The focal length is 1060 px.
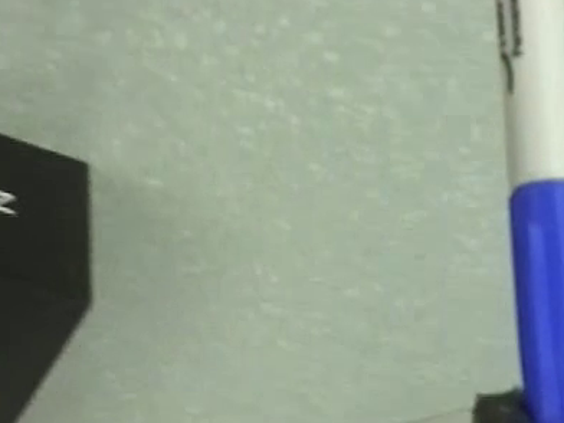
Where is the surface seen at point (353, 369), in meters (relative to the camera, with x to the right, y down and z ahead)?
(0.036, 0.080, 0.529)

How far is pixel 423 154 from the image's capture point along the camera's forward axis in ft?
1.44

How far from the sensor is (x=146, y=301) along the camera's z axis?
1.554 feet

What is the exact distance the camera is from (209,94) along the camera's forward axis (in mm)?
404

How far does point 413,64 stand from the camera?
406mm

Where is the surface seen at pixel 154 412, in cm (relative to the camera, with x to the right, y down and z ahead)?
(-6.4, 10.1, 52.9)

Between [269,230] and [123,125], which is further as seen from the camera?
[269,230]

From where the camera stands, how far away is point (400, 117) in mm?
424

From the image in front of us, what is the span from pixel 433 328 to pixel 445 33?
171mm

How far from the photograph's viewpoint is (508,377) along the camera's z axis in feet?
1.82

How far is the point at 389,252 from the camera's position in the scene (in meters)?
0.47

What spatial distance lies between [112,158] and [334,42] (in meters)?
0.10

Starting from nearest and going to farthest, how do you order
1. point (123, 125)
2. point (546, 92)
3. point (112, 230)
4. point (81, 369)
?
point (546, 92) → point (123, 125) → point (112, 230) → point (81, 369)

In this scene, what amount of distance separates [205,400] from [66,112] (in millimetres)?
188

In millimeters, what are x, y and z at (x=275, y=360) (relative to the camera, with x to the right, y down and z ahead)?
(-3, 73, 514)

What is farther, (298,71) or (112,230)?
(112,230)

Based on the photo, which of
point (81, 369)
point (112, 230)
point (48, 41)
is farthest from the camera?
point (81, 369)

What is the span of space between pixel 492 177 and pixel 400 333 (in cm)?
10.2

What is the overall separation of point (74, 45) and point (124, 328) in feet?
0.49

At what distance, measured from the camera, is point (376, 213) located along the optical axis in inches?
17.99

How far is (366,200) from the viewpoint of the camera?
45.1 centimetres

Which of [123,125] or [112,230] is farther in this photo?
[112,230]

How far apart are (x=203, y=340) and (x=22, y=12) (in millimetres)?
185
